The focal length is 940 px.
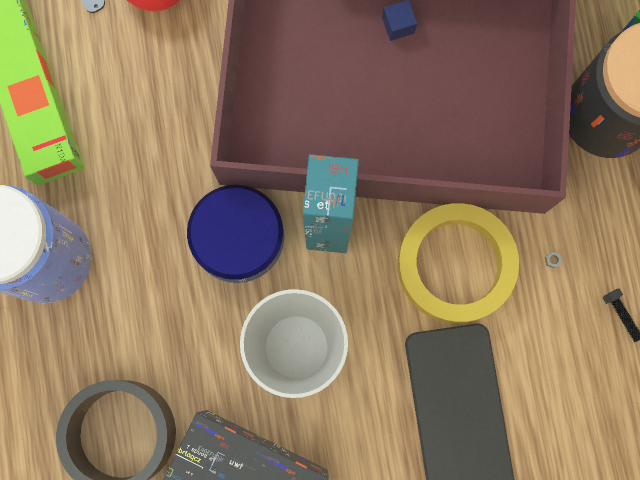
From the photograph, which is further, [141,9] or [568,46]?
[141,9]

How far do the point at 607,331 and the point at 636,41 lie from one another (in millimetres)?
259

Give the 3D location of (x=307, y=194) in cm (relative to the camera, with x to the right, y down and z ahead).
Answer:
(-0.9, -3.3, 68.0)

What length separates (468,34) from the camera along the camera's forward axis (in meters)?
0.883

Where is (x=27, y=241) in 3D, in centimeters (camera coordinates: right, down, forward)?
(-22.0, 0.1, 70.5)

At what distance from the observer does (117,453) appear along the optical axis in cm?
82.7

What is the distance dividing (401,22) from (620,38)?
20.4cm

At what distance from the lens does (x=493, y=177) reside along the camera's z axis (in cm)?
86.2

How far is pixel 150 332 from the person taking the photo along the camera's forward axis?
0.843 meters

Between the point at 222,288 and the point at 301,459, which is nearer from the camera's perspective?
the point at 301,459

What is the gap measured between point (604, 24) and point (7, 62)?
0.554m

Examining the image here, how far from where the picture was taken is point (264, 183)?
0.840 m

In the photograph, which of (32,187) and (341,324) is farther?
(32,187)

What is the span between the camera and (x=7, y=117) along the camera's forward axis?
2.735 feet

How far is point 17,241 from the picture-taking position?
0.705 m

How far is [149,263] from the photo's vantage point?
0.853 metres

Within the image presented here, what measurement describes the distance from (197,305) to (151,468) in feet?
0.494
